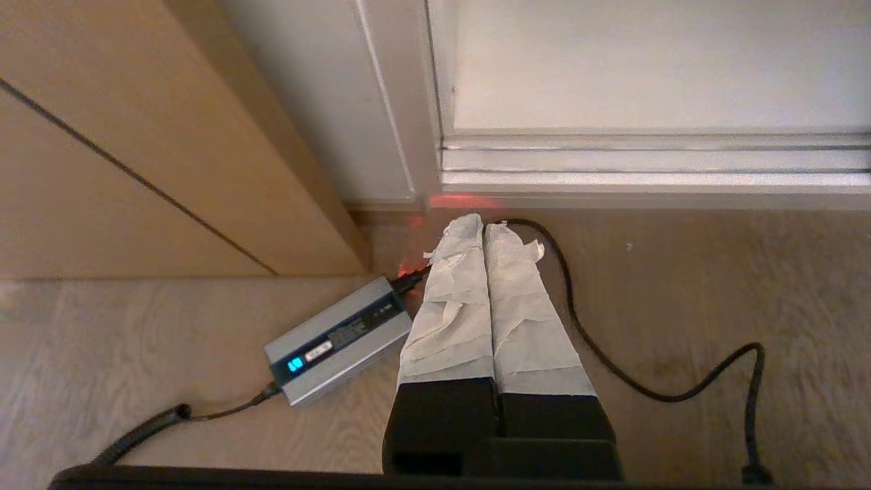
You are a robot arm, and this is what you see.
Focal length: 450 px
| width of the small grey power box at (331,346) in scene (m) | 0.106 |
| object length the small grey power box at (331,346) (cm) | 21.9 |
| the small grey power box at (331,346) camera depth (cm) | 67.1 |
